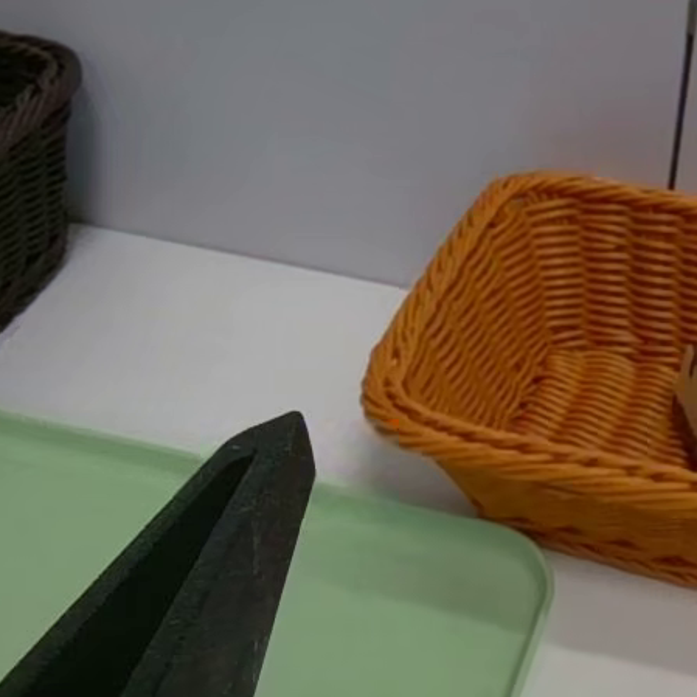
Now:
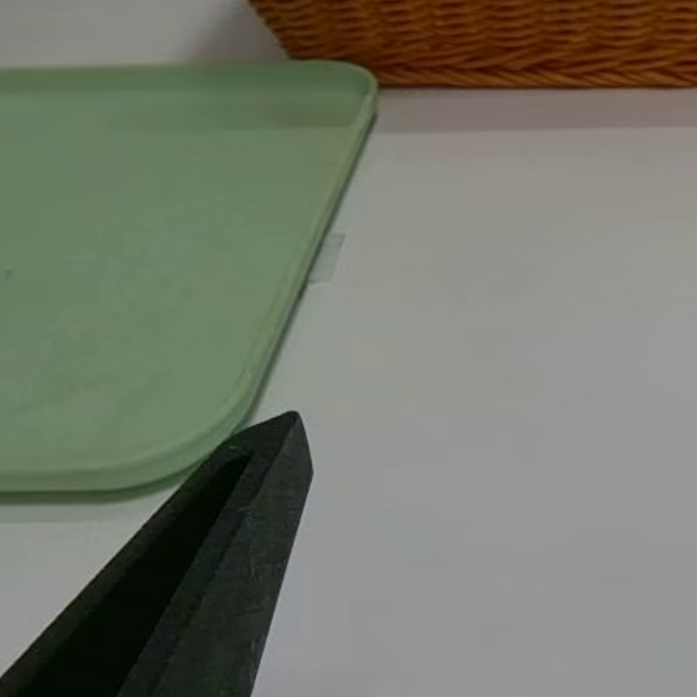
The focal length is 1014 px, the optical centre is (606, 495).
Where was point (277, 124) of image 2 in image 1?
[441, 602]
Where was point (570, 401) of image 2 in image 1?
out of view
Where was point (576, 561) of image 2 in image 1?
out of view
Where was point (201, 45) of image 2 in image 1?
hidden
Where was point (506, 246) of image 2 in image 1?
out of view
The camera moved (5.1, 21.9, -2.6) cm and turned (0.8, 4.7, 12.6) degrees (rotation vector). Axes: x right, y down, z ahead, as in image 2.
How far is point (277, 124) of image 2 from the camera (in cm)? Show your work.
Match in image 1: (441, 602)
Lens distortion: small
With the camera's turn undone = (441, 602) rotated by (-0.8, -4.7, -12.6) degrees = (384, 661)
Parallax in y = 661 − 124 = 537 px
Pixels from centre = 661 − 495 = 166 px
Depth = (focal length × move down − pixels from centre × move ahead) ÷ parallax = (1014 × 21.9 − 166 × (-2.6)) ÷ 537 = (22206.6 − (-431.6)) ÷ 537 = 22638.2 ÷ 537 = 42.2 cm
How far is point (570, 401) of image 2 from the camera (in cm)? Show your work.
Match in image 1: out of view, so can't triangulate
Depth by eye ≈ 28.6 cm
